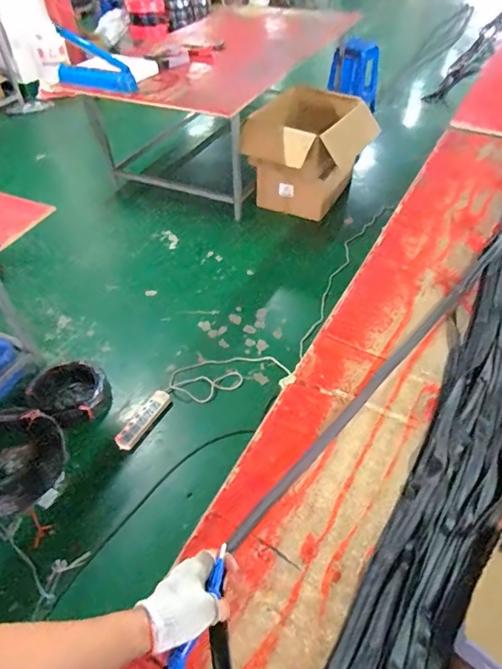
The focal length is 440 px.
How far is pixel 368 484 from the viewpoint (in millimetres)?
885

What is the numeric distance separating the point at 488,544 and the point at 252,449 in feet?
1.51

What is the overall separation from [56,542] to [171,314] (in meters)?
1.20

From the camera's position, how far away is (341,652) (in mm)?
676

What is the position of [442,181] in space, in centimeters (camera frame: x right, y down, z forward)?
(70.6, -56.7, 165.0)

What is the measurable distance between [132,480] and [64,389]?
1.980 ft

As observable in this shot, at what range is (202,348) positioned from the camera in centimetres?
211.0

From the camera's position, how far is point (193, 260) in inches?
102.62

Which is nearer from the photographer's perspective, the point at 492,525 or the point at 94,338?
the point at 492,525

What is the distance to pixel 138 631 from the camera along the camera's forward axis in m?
0.51

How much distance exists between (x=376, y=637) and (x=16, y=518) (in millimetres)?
1390

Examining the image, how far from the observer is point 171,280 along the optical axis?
8.454 feet

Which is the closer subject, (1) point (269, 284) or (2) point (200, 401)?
(2) point (200, 401)

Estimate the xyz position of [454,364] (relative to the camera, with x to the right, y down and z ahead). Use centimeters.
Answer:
(49.0, 7.3, 107.6)

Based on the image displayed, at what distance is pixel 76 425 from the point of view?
183.5 centimetres

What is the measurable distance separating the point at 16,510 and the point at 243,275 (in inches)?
59.42

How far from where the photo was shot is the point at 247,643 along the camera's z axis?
69.8 cm

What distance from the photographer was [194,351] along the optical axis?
6.901 ft

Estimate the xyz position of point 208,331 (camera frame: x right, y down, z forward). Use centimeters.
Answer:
(-20.6, -1.5, 215.3)

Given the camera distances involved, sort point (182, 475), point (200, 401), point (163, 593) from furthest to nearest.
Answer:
point (200, 401)
point (182, 475)
point (163, 593)

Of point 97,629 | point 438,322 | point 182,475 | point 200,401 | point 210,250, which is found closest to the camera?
point 97,629

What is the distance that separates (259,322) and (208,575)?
1.68 meters

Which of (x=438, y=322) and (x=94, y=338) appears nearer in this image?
(x=438, y=322)
